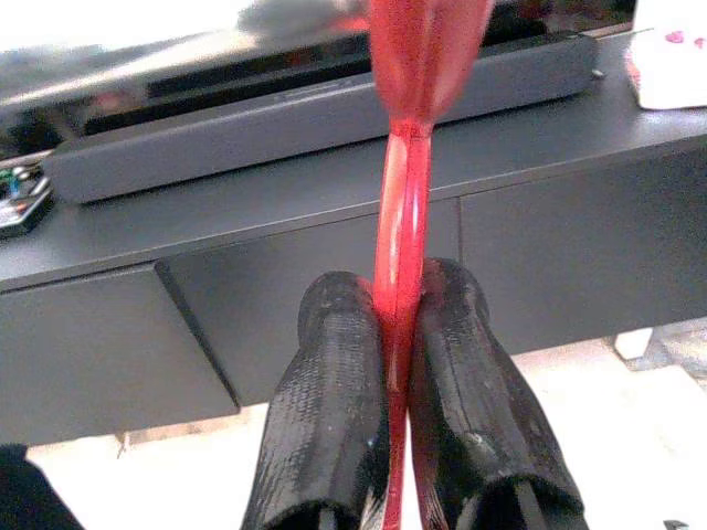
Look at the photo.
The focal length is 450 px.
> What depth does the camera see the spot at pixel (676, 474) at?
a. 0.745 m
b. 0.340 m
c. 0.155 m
a.
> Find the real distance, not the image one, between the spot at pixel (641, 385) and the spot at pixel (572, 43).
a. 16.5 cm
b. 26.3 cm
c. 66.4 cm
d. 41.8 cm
c.
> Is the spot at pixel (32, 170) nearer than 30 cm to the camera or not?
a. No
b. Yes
a.
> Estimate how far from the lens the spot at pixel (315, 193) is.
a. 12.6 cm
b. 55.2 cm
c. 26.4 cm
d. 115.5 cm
b.
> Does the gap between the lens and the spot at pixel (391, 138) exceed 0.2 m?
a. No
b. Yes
a.
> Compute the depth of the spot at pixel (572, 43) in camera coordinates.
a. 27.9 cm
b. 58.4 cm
b.
